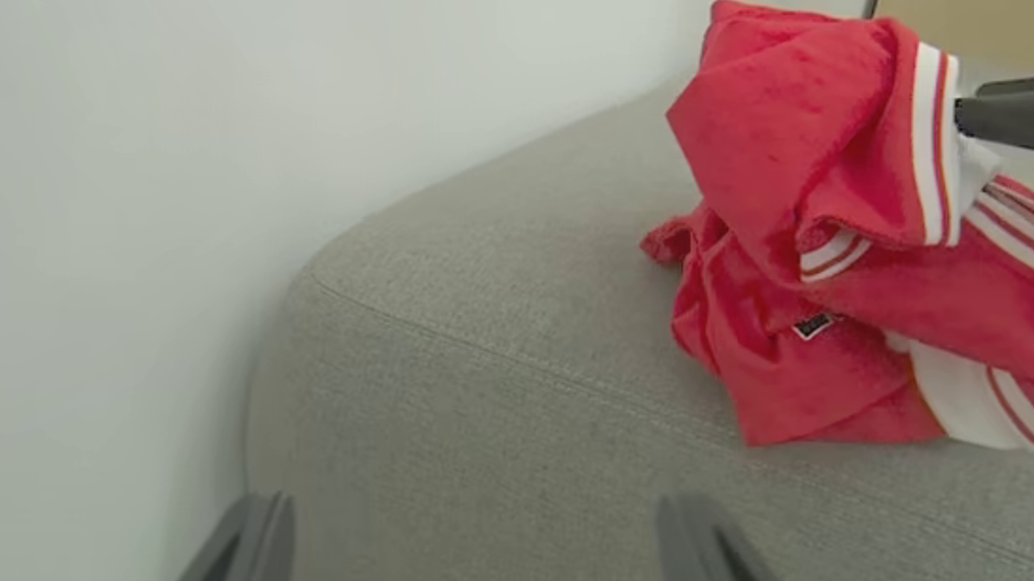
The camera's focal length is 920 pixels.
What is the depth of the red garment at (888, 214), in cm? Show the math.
Physical span ~ 17.0 cm
Endpoints: (862, 440), (910, 33)
Span in the image = sqrt((910 - 862)**2 + (440 - 33)**2) = 410 px
Distance from the camera = focal length * physical span / span in the image = 920 * 17.0 / 410 = 38.1 cm
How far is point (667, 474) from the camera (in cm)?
43.6
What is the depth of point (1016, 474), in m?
0.394
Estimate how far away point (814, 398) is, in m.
0.390
